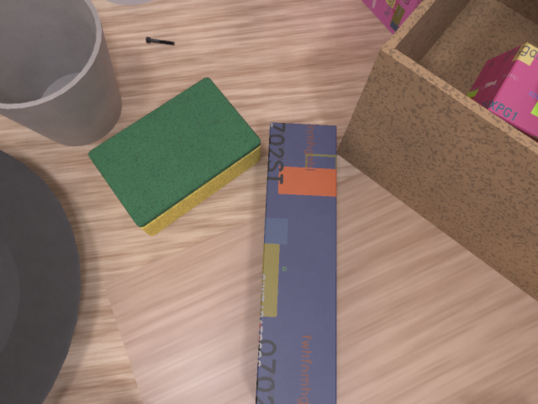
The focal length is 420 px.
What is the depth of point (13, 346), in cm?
26.0
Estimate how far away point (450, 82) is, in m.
0.32
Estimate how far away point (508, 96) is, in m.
0.22
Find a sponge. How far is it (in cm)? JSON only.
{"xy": [176, 156], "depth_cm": 27.0}
